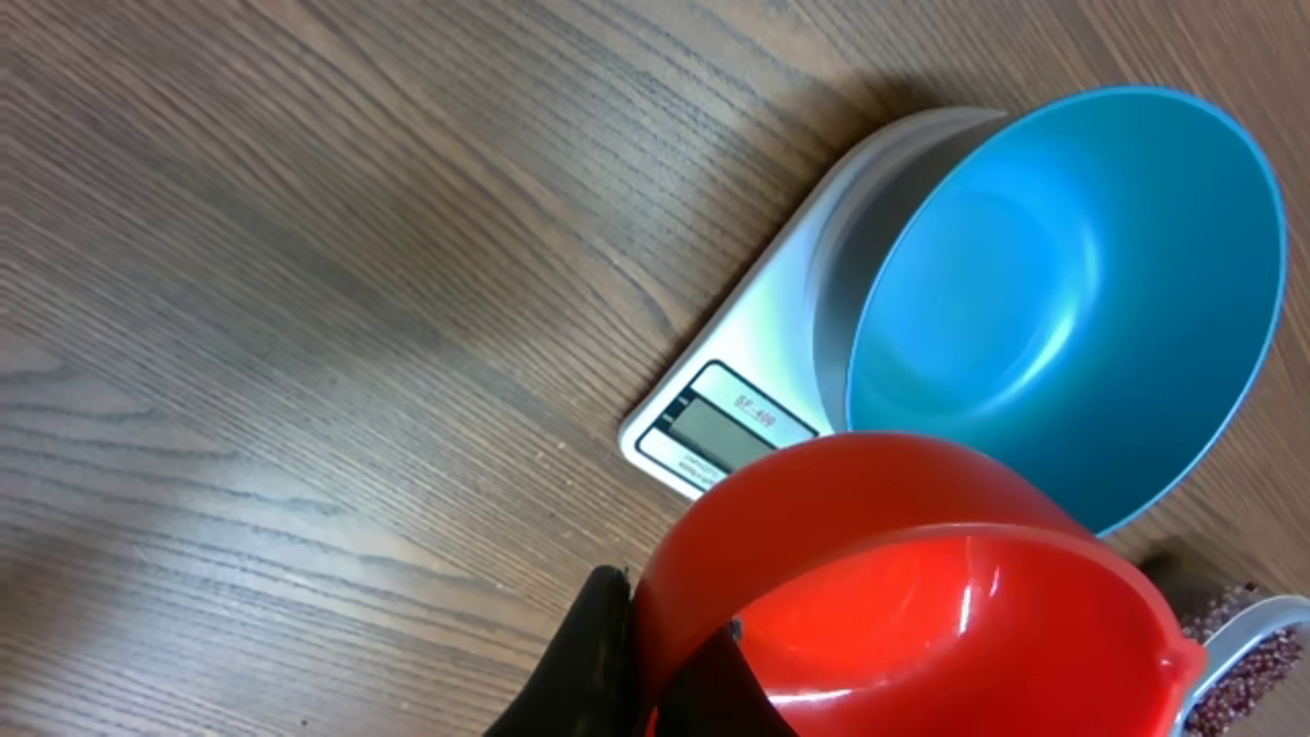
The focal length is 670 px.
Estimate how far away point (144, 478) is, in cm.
26.9
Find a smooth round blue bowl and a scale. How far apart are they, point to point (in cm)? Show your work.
Smooth round blue bowl: at (1071, 316), depth ≈ 29.1 cm
Scale: at (748, 398), depth ≈ 29.3 cm
Difference in the image plane ≈ 14.7 cm
Depth difference = 29.3 - 29.1 = 0.2 cm
Straight-line distance = √(difference in the image plane² + depth difference²) = √(14.7² + 0.2²) = 14.7 cm
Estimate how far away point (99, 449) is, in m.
0.261
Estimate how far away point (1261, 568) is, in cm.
45.7
